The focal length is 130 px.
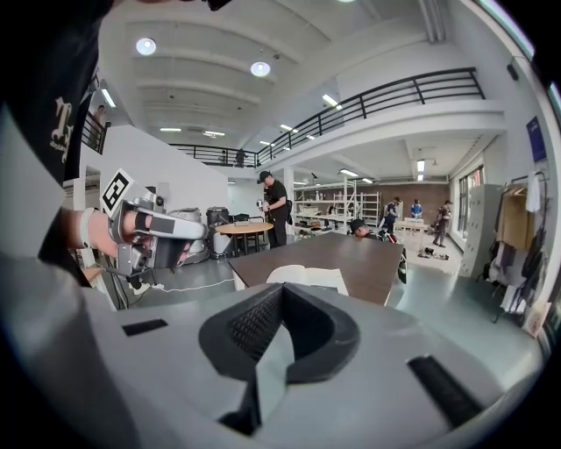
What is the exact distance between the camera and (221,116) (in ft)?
17.81

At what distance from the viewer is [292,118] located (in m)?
5.62

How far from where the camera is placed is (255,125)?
20.480 ft

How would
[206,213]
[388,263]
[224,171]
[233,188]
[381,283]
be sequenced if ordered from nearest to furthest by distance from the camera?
[381,283]
[388,263]
[206,213]
[224,171]
[233,188]

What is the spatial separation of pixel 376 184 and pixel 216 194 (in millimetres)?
6995

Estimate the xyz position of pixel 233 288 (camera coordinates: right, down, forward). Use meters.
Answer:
(-0.681, 0.965, 1.647)

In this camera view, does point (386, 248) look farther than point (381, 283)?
Yes

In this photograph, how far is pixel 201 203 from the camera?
3.64m

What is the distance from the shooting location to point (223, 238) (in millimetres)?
2578

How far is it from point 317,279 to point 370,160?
4856mm

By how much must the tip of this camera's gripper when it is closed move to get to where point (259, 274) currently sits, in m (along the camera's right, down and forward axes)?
(-0.112, 0.232, 0.547)

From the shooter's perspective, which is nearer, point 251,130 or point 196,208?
point 196,208

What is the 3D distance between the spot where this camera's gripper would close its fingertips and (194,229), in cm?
13.9

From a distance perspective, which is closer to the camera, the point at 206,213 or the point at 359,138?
the point at 359,138

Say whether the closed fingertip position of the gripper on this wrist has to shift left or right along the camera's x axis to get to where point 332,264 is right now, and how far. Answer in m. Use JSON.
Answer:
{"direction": "right", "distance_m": 0.301}

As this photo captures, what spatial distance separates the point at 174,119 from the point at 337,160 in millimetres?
8306

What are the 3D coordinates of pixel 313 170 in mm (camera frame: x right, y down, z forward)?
(1340, -2142, 5567)

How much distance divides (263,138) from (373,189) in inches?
276.25

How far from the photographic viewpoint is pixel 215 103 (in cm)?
452.1

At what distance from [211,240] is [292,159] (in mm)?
3314

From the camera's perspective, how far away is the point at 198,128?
602.2 cm

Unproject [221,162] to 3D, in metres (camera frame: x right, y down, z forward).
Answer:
(-2.890, -2.654, 5.626)

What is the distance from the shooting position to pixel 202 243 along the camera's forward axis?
242.0 centimetres

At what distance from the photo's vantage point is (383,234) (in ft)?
4.46

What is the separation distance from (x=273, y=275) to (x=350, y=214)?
3.30m

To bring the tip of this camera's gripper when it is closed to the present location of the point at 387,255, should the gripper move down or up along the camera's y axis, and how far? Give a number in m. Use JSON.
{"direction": "down", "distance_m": 0.203}

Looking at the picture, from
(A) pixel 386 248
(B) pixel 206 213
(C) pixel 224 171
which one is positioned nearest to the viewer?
(A) pixel 386 248
